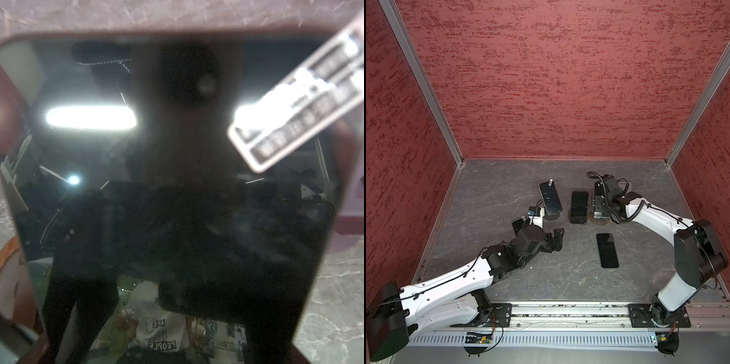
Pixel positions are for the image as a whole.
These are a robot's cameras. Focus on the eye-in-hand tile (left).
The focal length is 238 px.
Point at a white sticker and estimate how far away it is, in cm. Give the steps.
Position in the image: (317, 99)
Opposite edges: (302, 62), (344, 114)
Size in the image = sqrt((344 - 302)^2 + (114 - 62)^2) = 67 px
Physical size ≈ 1.1 cm
Distance = focal length * physical size / size in the image = 238 * 1.1 / 67 = 3.9 cm
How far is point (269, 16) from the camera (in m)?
0.209
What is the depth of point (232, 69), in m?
0.039
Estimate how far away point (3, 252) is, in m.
0.187
